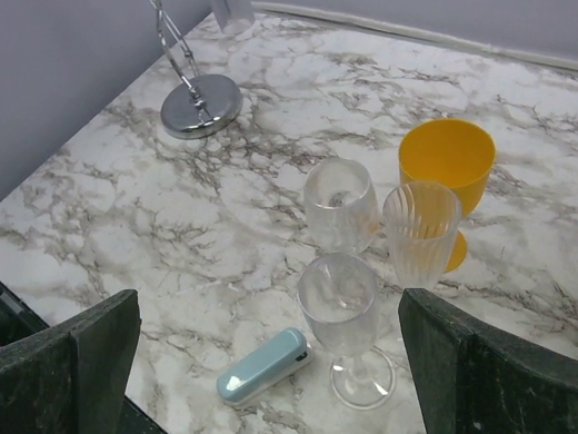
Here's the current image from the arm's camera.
> Is the left half of the image free of the yellow goblet?
A) yes
B) no
A) yes
> From which side should air be blown at the yellow goblet to move it away from the photo's middle, left or right?
A) right
B) left
B) left
